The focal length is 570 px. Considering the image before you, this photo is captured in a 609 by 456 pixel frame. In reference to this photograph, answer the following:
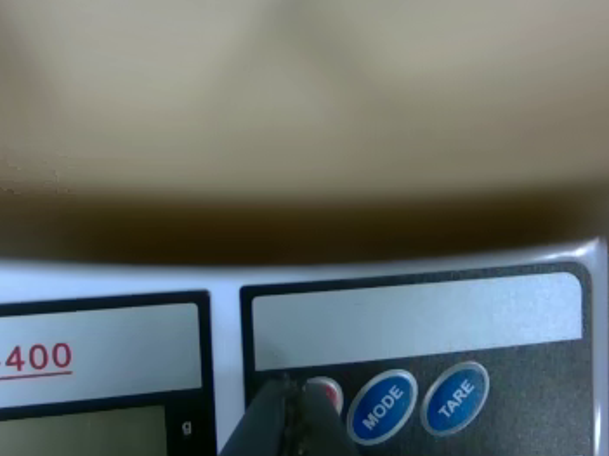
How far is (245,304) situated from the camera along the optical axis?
0.098 m

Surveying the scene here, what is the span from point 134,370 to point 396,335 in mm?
46

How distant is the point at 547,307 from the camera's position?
0.357ft

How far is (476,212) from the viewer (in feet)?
0.357

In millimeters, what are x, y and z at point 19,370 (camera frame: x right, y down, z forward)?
(-46, 23, 91)

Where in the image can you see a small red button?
(332, 396)

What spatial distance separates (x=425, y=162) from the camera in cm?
10.6

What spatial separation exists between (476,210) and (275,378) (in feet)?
0.163

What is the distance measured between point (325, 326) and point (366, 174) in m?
0.029

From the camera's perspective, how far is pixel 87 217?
9.3cm

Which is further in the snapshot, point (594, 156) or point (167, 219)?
point (594, 156)

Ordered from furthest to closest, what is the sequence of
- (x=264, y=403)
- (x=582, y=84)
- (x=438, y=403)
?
(x=582, y=84) → (x=438, y=403) → (x=264, y=403)

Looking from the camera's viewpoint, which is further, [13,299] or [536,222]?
[536,222]

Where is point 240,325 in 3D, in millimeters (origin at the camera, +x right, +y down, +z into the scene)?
(-11, 17, 98)

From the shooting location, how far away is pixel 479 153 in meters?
0.110

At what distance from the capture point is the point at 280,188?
100 mm

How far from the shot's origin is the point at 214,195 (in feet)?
0.320

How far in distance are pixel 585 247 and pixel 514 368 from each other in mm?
28

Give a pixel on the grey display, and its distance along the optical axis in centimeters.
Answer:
[4, 453], 9.2 centimeters
